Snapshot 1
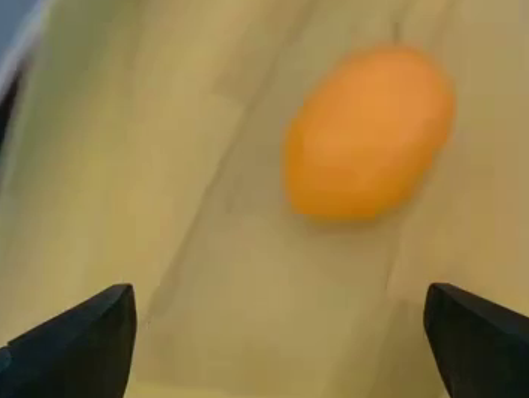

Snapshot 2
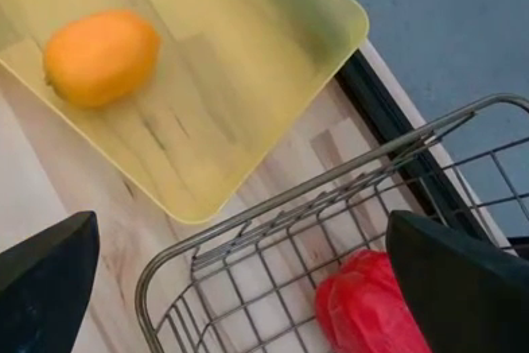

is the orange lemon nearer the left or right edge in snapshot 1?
right
